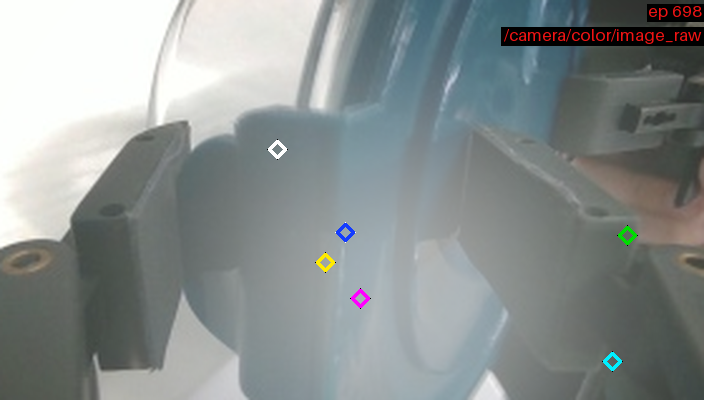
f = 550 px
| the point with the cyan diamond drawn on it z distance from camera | 0.08 metres |
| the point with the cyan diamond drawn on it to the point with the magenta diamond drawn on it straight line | 0.04 metres |
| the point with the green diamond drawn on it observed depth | 0.08 metres |
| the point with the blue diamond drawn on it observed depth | 0.09 metres |
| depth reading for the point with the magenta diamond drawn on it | 0.09 metres |
